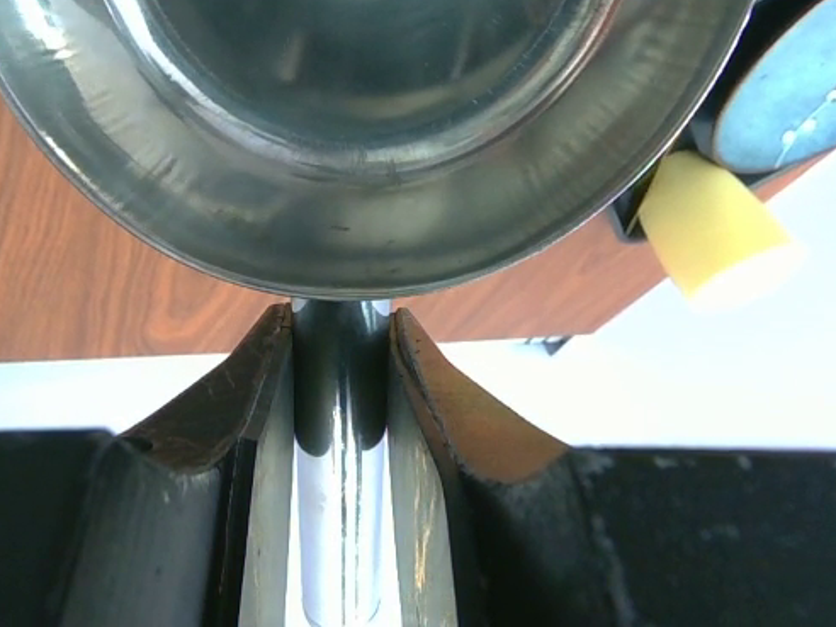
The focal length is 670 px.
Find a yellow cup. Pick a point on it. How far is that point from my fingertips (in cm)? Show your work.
Where the fingertips would meet: at (342, 310), depth ≈ 14.9 cm
Yellow cup: at (717, 240), depth ≈ 45.5 cm
Ahead = object depth − fingertip depth = 45.5 − 14.9 = 30.6 cm
Right of the fingertips ≈ 25.5 cm
Down from the fingertips ≈ -1.1 cm
Distance = √(ahead² + right² + down²) = √(30.6² + 25.5² + (-1.1)²) = 39.8 cm
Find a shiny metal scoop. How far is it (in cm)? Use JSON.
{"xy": [408, 39], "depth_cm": 12.4}
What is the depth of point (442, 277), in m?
0.112
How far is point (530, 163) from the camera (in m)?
0.120
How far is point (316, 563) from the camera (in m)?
0.122
